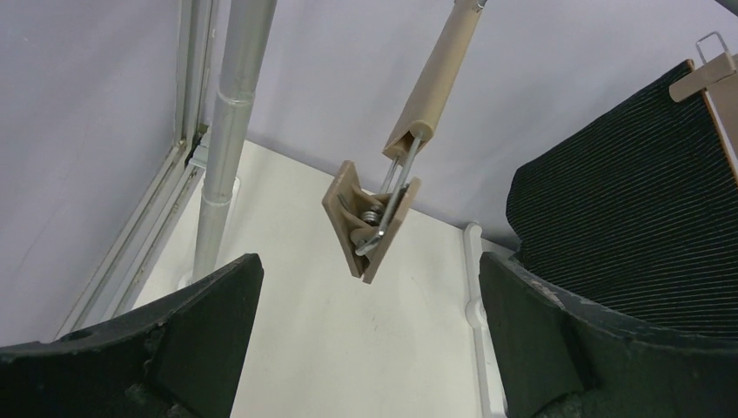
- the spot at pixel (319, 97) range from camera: 57.2 cm
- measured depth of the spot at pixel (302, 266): 59.1 cm
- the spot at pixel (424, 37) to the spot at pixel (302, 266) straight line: 37.3 cm
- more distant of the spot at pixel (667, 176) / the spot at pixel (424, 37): the spot at pixel (424, 37)
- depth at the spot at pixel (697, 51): 44.7 cm
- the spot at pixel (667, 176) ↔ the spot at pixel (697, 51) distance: 18.0 cm
